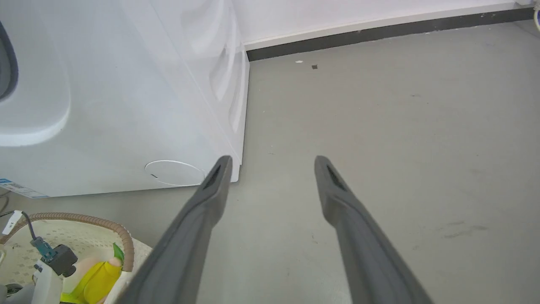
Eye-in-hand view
> what is distance between the washing machine seen at (127, 106) and the point at (98, 61)
Use a full sentence.
The direct distance between the washing machine seen at (127, 106) and the point at (98, 61) works out to 0.065 m.
> What's the camera depth reading for the point at (422, 107)? Use a full sentence.
The camera is separated from the point at (422, 107) by 0.524 m.
> Locate a dark skirting with one point.
(379, 31)
> I want the one farther from the camera, the point at (135, 177) or the basket seen at (122, 240). Use a full sentence.
Of the point at (135, 177) and the basket seen at (122, 240), the more distant from the viewpoint is the point at (135, 177).
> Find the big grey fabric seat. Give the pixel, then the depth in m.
I can't spot any big grey fabric seat.
> is the point at (39, 222) behind the point at (371, 100) depth-wise
No
